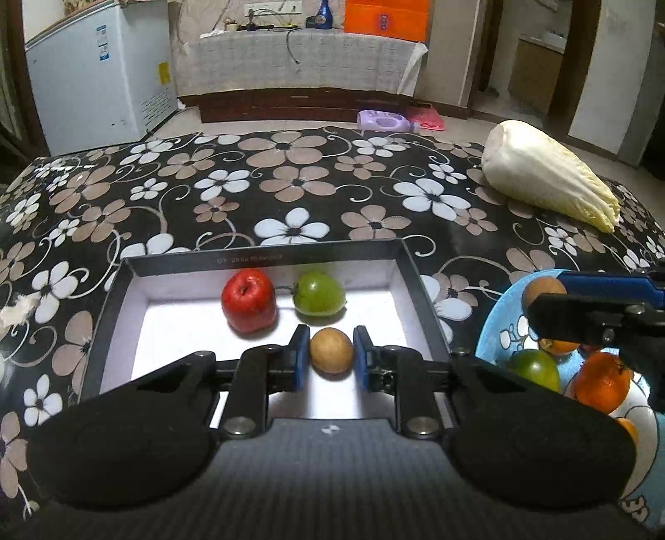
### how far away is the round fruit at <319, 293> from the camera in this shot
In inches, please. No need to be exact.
Approximately 7 in.

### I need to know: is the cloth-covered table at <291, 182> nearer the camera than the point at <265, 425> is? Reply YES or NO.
NO

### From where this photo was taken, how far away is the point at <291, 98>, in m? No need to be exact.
1.48 m.

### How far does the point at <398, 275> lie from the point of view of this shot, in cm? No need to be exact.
The point at <398, 275> sits about 19 cm away.

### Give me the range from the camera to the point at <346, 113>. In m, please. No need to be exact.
Estimated at 1.54 m.

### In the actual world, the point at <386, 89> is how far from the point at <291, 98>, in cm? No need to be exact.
It comes to 51 cm.

